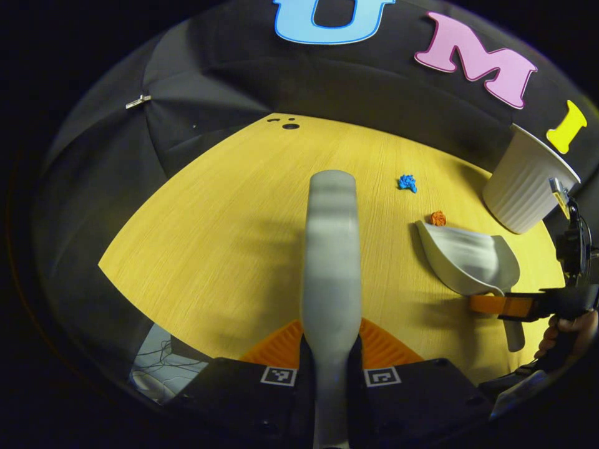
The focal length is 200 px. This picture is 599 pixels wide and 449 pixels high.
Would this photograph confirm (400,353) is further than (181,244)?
No

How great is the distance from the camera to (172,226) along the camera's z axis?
0.954 ft

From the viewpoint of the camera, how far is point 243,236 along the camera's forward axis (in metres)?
0.28

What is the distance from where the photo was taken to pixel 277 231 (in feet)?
0.94

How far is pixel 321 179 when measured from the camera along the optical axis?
14.6 centimetres

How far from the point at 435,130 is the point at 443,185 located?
0.27 m

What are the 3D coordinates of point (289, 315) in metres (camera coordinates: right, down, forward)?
(-0.014, 0.116, 0.203)

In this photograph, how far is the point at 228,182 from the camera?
364 mm

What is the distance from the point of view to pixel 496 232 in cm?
28.6

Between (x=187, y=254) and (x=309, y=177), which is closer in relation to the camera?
(x=187, y=254)

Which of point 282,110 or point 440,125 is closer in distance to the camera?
point 440,125

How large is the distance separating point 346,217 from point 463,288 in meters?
0.23

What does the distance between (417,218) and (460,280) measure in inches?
6.15

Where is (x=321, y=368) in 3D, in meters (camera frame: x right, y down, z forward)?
(0.009, 0.094, 0.086)

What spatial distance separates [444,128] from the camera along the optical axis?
441 millimetres

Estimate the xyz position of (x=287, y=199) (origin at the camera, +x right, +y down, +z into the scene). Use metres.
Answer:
(-0.021, -0.047, 0.331)

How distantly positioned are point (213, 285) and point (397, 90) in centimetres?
70.5

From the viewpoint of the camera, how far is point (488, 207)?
1.102 ft

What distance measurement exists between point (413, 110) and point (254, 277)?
26.37 inches

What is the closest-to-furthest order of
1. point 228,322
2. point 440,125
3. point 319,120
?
point 228,322, point 440,125, point 319,120

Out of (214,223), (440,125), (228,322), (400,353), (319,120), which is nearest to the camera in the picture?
(400,353)

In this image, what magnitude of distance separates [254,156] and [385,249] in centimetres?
35.9

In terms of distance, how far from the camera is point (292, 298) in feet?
0.71
